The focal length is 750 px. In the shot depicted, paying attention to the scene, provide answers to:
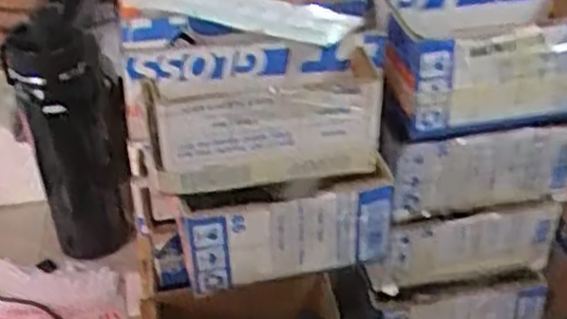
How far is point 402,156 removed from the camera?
58.3 centimetres

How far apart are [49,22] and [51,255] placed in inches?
10.87

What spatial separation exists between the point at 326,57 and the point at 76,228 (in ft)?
1.416

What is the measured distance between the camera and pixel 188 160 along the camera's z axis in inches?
19.72

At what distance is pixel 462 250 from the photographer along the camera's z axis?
2.126 ft

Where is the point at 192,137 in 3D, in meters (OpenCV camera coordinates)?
(-0.060, -0.014, 0.492)

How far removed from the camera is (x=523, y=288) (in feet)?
2.197

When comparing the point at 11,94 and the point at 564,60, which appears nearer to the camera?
the point at 564,60

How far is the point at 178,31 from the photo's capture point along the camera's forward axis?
566mm

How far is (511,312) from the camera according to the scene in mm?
664

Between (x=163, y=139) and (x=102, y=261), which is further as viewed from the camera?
(x=102, y=261)

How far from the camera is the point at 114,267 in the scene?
81.4 centimetres

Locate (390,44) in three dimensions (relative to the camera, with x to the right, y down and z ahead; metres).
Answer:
(0.074, -0.080, 0.532)

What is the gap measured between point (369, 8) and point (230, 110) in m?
0.179

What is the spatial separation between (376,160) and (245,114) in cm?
11.2

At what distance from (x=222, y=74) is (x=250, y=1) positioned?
0.071 m

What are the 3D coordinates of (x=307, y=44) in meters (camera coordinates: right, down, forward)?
(0.017, -0.080, 0.529)

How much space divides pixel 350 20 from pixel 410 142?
104mm

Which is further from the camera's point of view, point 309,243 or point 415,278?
point 415,278

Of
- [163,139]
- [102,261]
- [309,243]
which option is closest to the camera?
[163,139]

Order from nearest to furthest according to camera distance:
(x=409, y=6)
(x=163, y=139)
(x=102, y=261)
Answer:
(x=163, y=139)
(x=409, y=6)
(x=102, y=261)

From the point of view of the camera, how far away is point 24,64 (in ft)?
2.163

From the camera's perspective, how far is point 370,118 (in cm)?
50.5
